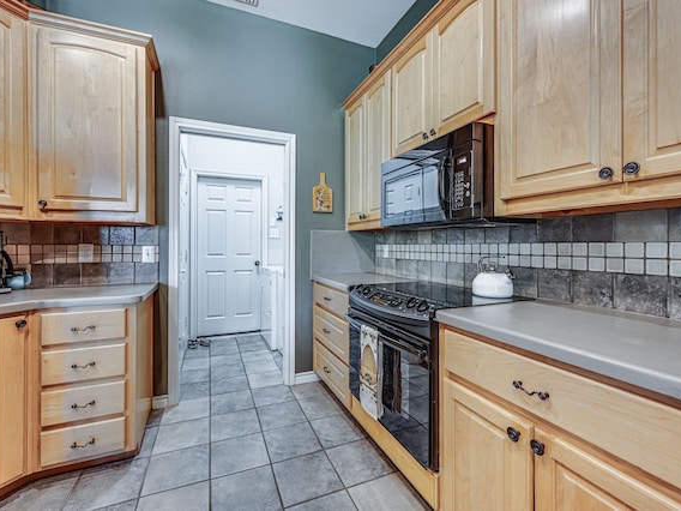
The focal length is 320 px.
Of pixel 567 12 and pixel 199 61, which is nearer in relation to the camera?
pixel 567 12

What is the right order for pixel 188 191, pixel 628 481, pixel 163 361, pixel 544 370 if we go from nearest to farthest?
pixel 628 481
pixel 544 370
pixel 163 361
pixel 188 191

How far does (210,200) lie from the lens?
392 centimetres

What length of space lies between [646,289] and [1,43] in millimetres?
3162

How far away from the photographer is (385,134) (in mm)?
2218

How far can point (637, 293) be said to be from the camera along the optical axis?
1239 millimetres

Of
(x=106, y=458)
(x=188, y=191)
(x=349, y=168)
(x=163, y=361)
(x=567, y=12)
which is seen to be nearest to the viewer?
(x=567, y=12)

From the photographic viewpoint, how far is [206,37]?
2402mm

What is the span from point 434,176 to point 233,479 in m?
1.83

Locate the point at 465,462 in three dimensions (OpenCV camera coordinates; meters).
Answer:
(0.45, 0.75, 1.18)

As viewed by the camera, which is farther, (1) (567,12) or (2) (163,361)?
(2) (163,361)

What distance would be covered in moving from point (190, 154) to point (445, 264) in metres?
3.13

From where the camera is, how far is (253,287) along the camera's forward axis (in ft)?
13.8

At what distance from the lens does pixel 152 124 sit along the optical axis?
217 centimetres

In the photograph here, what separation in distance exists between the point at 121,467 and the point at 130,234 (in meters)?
1.40

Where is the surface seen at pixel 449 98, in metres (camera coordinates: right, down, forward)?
(0.55, -0.79, 1.65)

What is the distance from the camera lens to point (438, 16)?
170 centimetres

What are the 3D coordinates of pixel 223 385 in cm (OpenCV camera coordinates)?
(-96, 107, 263)

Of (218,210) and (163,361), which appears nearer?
(163,361)

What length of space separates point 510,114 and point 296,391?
7.59ft

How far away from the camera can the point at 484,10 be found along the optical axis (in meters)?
1.44

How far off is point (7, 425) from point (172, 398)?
97 cm

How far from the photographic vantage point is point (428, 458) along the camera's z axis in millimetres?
1337
